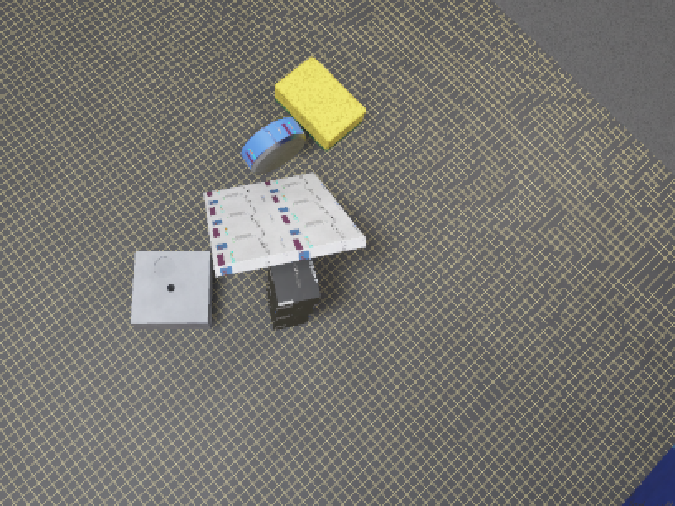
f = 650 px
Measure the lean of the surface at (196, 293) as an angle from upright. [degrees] 90 deg
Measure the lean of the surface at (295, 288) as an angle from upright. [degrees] 90 deg
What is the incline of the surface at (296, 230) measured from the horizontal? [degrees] 54 deg
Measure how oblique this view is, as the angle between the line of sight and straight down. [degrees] 15 deg
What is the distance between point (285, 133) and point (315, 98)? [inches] 3.7 inches
